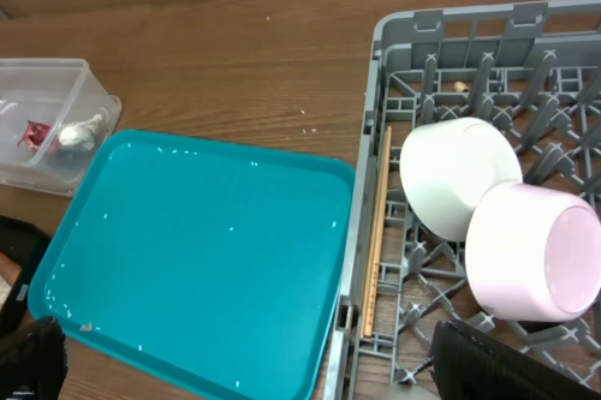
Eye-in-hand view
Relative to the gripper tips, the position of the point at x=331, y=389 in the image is lower.
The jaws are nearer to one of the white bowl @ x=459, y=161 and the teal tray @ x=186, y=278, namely the white bowl.
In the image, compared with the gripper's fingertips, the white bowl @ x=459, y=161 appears higher.
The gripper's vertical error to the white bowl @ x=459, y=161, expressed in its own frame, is 1.5 inches down.
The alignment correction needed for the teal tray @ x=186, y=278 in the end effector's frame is 3.2 inches left and 8.9 inches down.
